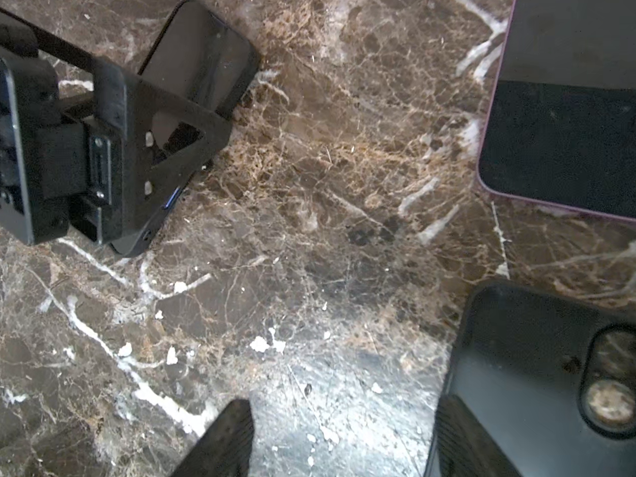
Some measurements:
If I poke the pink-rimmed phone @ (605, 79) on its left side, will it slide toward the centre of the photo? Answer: no
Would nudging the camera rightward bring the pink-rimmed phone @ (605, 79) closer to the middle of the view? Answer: yes
